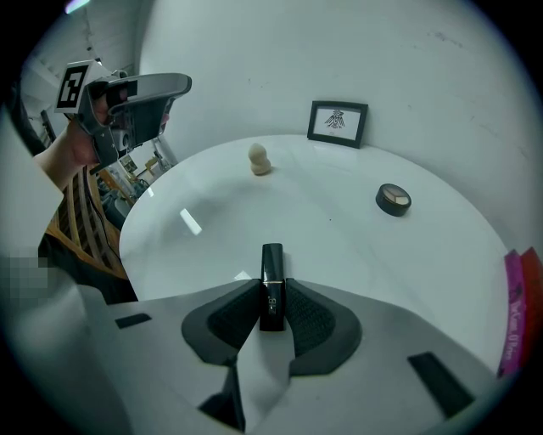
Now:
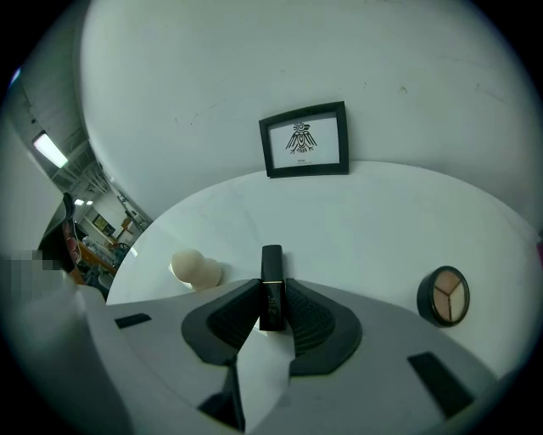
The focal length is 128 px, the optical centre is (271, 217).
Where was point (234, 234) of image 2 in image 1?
[279, 157]
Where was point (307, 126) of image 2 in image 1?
[342, 113]
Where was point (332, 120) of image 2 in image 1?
[357, 114]
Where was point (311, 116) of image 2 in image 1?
[346, 108]
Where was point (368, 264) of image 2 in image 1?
[351, 178]
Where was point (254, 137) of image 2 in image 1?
[304, 110]
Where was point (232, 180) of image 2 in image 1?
[279, 135]
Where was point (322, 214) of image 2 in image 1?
[334, 159]
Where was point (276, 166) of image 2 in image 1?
[314, 132]
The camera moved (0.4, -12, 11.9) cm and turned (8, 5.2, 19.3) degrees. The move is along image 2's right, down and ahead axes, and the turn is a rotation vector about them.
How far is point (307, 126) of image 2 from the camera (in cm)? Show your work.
In image 1: (342, 113)
Lens distortion: too large to triangulate
Estimated depth ≈ 18.4 cm
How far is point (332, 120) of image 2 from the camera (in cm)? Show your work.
In image 1: (357, 114)
Lens distortion: too large to triangulate
Estimated depth ≈ 16.1 cm
